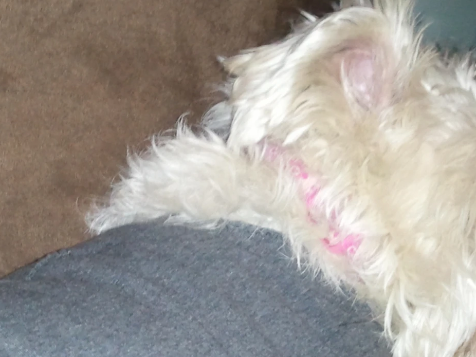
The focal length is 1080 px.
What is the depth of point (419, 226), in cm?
61.4
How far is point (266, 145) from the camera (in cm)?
61.3
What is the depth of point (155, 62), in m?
0.639
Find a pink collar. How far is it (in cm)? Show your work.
Position in the image: (310, 197)
Edges: (270, 142), (353, 257)
Size in the image = √((353 − 270)² + (257 − 142)²) = 142 px
Physical size ≈ 7.9 cm
Depth = focal length × physical size ÷ size in the image = 1080 × 7.9 ÷ 142 = 60.1 cm
